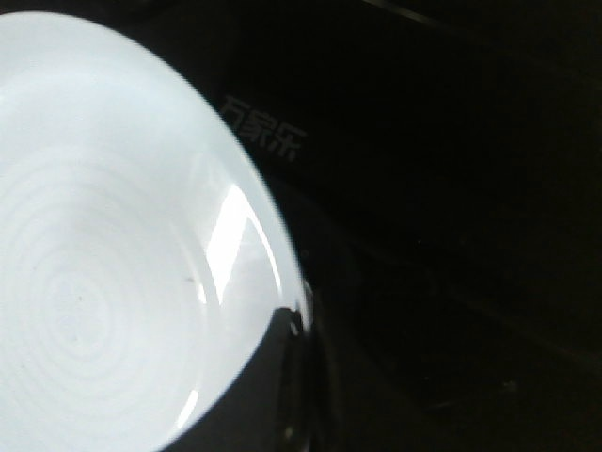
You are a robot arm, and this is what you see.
(1) Estimate the distance that separates the surface at x=587, y=172 and the surface at x=566, y=400.
[1] 2 inches
[2] 5 inches
[3] 3 inches
[4] 7 inches
Solution: 3
(2) Give me the depth of the surface at x=587, y=172.
[1] 7 inches
[2] 3 inches
[3] 5 inches
[4] 2 inches
Solution: 1
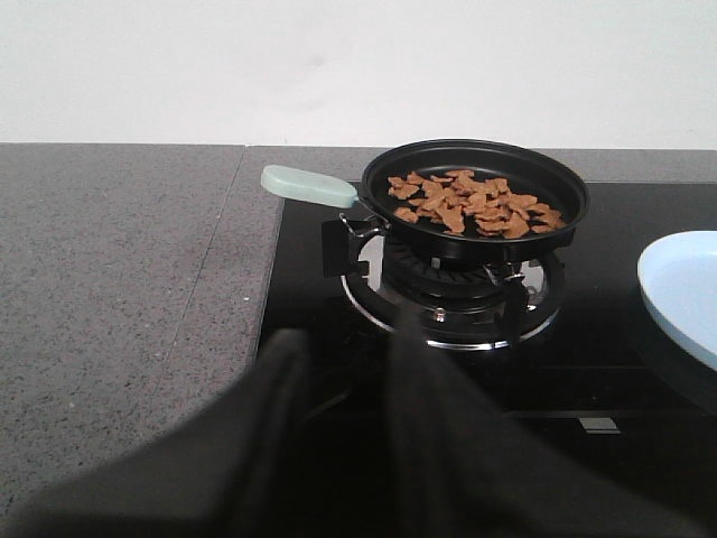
(3) Estimate the distance that separates the surface at x=523, y=487 and the surface at x=21, y=157.
[1] 28 inches
[2] 44 inches
Solution: 1
(4) Give me the depth of the surface at x=485, y=299.
[1] 28 inches
[2] 5 inches
[3] 16 inches
[4] 9 inches
Solution: 3
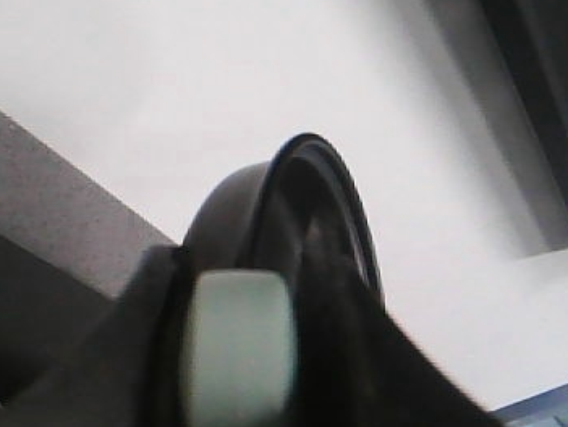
(5) Estimate the distance that separates the surface at x=170, y=138 and the surface at x=60, y=131.
[1] 5 inches
[2] 2 inches
[3] 3 inches
Solution: 3
(6) Give me the depth of the surface at x=60, y=131.
[1] 21 inches
[2] 46 inches
[3] 10 inches
[4] 98 inches
Solution: 1
